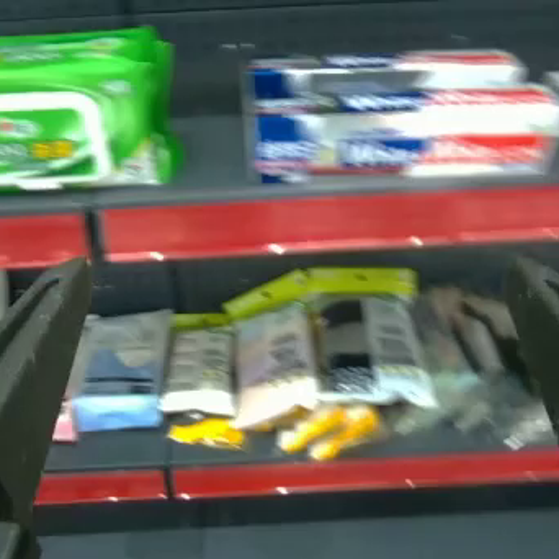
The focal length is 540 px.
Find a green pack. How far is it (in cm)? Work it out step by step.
Pixel: (12, 108)
Edge pixels: (9, 36), (16, 189)
Apparent size = sqrt((16 - 9)**2 + (189 - 36)**2) = 153 px
True size ~ 10.9 cm
Distance = focal length * true size / apparent size = 540 * 10.9 / 153 = 38.5 cm
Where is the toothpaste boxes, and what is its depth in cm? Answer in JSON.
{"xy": [402, 110], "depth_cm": 38.5}
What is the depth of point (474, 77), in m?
0.441
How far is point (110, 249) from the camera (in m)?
0.412
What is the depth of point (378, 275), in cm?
75.6
